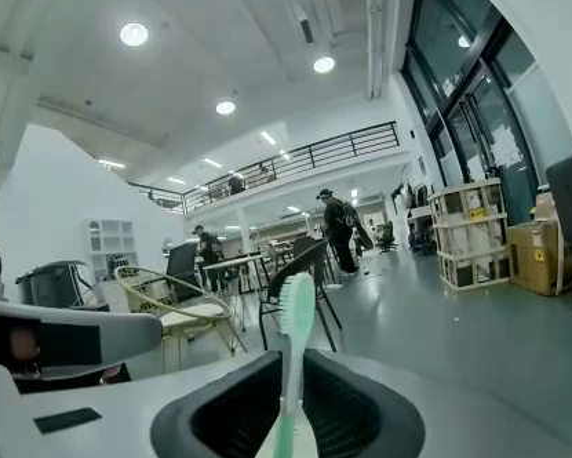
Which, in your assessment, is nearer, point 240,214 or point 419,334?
point 419,334

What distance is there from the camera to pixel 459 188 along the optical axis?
4.586 feet

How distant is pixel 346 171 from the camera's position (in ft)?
17.492

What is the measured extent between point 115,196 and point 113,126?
364.2 centimetres

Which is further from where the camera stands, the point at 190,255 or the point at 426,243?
the point at 426,243

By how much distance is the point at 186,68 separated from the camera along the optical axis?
13.622 ft

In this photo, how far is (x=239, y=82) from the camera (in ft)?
16.472

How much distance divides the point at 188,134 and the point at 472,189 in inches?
302.93

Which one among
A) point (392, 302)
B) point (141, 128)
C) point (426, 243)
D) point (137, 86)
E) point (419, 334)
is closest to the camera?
point (419, 334)

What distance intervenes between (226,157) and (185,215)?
8.078 feet

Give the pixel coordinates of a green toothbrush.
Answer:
(297, 351)

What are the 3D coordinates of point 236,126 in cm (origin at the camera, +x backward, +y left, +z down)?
(-627.9, 158.5, -329.4)

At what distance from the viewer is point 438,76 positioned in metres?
2.893

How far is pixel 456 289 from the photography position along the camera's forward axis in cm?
140.9

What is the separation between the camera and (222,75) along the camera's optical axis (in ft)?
15.309

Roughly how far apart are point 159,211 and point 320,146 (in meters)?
4.582

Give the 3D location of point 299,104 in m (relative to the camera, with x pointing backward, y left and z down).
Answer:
(-5.737, -0.388, -3.718)

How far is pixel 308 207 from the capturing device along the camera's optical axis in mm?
6846
